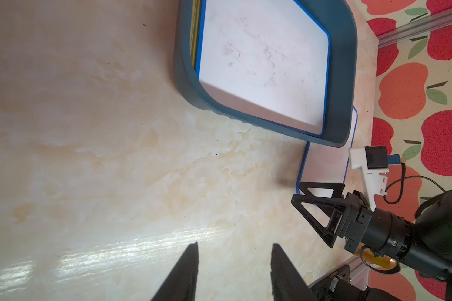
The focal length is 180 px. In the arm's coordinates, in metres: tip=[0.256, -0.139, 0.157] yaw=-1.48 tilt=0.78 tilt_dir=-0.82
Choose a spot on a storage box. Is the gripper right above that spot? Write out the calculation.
Storage box: pixel (340, 60)
Spot straight below the gripper: (158, 193)
Error right in the image ≈ 0.354 m
Error up in the image ≈ 0.216 m
Image right, in the arm's axes = (cos(yaw), sin(yaw)) = (cos(-1.48), sin(-1.48)) = (0.091, -0.996)
Image up, in the arm's axes = (-sin(yaw), cos(yaw)) = (0.996, 0.091)
Move = error right * image right + error up * image up = 0.354 * (0.091, -0.996) + 0.216 * (0.996, 0.091) = (0.247, -0.333) m
New position = tip + move = (0.256, -0.139) + (0.247, -0.333) = (0.503, -0.472) m
Distance to move = sqrt(0.247^2 + (-0.333)^2) = 0.415 m
Lined up (within 0.02 m)? 0.415 >= 0.02, so no
